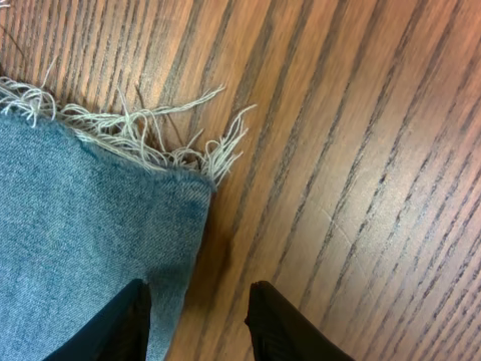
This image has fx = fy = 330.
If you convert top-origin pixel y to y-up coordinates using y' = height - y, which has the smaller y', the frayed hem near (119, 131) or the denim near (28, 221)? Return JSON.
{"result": "the denim"}
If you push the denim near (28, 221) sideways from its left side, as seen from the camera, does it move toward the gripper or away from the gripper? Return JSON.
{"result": "toward the gripper"}
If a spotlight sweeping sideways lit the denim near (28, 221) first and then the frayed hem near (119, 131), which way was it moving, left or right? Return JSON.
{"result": "right"}
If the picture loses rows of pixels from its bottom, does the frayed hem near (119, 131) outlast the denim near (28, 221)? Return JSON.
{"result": "yes"}
